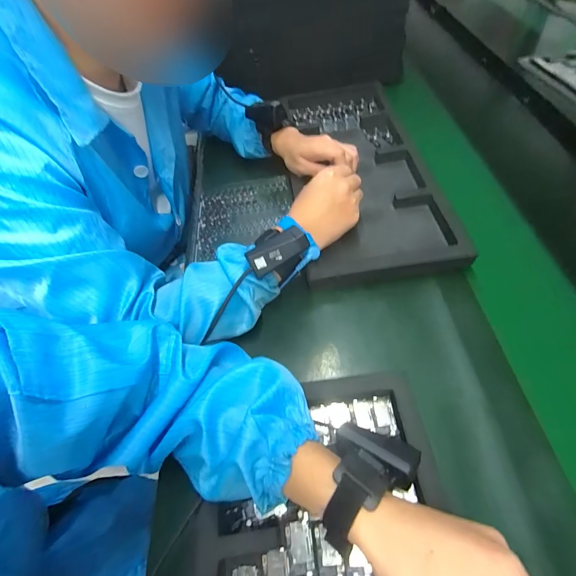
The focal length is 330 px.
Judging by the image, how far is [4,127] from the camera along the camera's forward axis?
0.28 m

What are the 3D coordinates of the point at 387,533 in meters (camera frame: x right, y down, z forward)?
(0.065, 0.160, 0.212)

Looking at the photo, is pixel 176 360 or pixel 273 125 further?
pixel 273 125

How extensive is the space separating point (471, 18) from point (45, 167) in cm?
176.7

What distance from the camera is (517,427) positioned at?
0.33m

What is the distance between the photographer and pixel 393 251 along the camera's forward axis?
435mm

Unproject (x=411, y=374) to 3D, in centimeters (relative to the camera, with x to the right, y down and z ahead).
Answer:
(15.2, 10.6, 39.7)

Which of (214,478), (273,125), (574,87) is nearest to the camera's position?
(214,478)

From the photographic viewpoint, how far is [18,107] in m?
0.29

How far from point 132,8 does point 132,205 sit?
213 mm

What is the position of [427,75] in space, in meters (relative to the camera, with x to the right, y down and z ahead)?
(0.467, -0.711, 1.077)

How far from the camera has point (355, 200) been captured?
0.43m

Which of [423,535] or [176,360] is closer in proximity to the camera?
[423,535]

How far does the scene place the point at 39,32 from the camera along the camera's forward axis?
0.30 metres

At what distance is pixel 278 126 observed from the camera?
546mm

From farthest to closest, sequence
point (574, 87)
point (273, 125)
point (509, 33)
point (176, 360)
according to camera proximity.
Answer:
point (509, 33), point (574, 87), point (273, 125), point (176, 360)

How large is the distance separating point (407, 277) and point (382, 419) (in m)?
0.19

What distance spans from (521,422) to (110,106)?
0.57m

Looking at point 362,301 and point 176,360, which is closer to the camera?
point 176,360

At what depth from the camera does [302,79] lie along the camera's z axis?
2.500 feet

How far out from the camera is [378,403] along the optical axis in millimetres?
344

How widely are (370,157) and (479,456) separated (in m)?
0.48

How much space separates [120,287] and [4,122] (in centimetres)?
16.6
